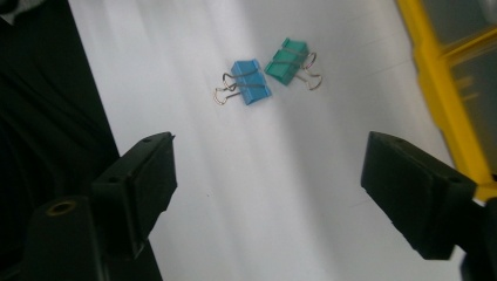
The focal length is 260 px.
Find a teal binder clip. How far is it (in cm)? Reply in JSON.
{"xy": [291, 56], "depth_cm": 25.2}
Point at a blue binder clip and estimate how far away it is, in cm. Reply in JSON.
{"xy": [247, 75], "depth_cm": 26.0}
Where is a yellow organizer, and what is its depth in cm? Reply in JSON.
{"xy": [434, 55], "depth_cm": 23.6}
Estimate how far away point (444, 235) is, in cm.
6.7
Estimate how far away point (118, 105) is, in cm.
27.6
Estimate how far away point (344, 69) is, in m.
0.267
